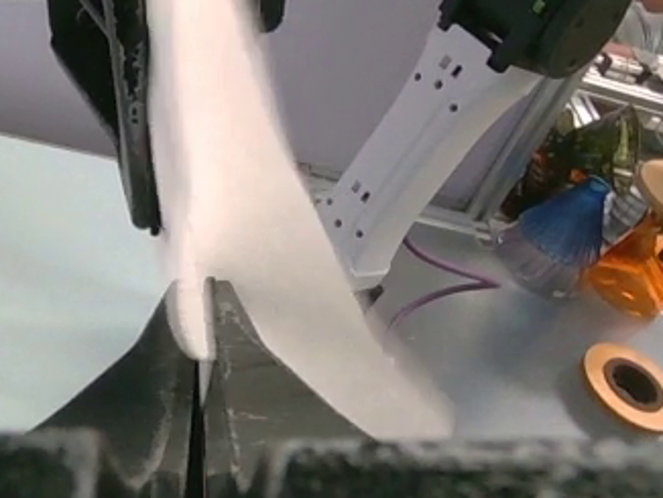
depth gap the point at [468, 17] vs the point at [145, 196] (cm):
35.4
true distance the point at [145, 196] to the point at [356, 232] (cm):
42.9
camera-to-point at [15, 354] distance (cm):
61.9
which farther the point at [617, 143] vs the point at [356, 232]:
point at [617, 143]
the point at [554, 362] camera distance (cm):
85.0
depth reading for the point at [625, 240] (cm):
95.3
